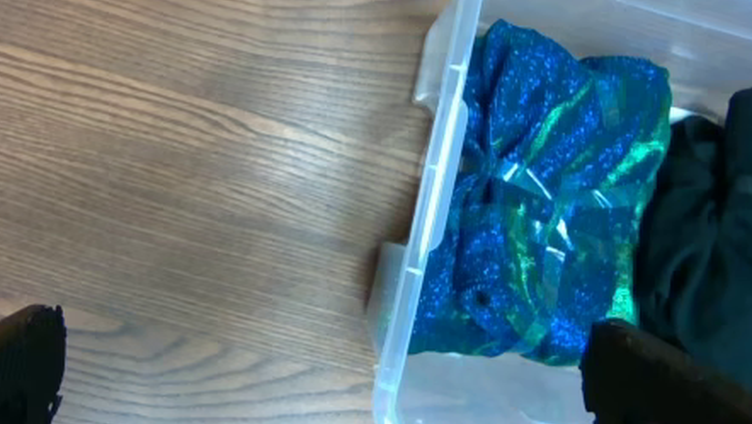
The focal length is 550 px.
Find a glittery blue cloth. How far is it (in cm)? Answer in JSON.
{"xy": [528, 269], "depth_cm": 32.7}
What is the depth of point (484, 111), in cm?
35.2
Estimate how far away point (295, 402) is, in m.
0.39
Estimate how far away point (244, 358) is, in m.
0.39
